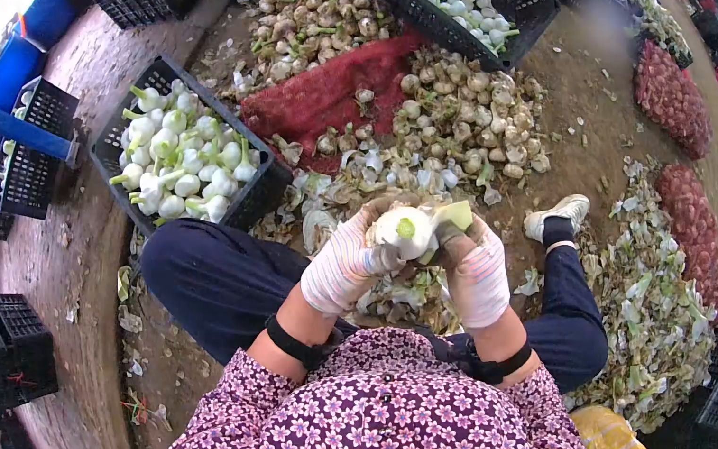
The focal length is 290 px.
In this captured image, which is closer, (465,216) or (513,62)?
(465,216)

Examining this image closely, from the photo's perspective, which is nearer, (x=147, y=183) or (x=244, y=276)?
(x=244, y=276)

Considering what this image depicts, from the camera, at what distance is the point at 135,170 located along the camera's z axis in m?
0.489

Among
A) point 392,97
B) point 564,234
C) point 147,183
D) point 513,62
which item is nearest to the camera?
point 147,183

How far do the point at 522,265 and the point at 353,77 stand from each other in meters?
0.686

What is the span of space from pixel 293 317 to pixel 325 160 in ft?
1.622

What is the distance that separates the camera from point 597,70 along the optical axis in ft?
2.569

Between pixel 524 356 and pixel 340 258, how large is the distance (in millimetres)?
249

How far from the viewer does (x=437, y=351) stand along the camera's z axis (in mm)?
367

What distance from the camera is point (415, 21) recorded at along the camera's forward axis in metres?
0.657

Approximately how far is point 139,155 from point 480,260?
2.235 feet

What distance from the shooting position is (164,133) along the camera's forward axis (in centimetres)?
49.1

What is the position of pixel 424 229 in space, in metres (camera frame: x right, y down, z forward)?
(0.066, 0.005, 0.290)

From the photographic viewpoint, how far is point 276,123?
2.306ft

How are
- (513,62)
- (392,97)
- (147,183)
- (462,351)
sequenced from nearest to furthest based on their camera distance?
1. (462,351)
2. (147,183)
3. (513,62)
4. (392,97)

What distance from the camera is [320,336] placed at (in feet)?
1.079

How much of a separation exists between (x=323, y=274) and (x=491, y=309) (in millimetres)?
184

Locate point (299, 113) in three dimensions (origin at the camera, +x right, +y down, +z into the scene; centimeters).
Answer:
(-15.2, -28.1, 69.6)

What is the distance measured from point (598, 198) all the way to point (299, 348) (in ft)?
3.139

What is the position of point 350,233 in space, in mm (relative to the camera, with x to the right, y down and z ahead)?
(-10, 10, 315)

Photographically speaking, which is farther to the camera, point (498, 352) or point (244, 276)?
point (244, 276)

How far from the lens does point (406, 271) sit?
308 millimetres

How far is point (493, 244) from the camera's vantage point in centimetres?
28.9
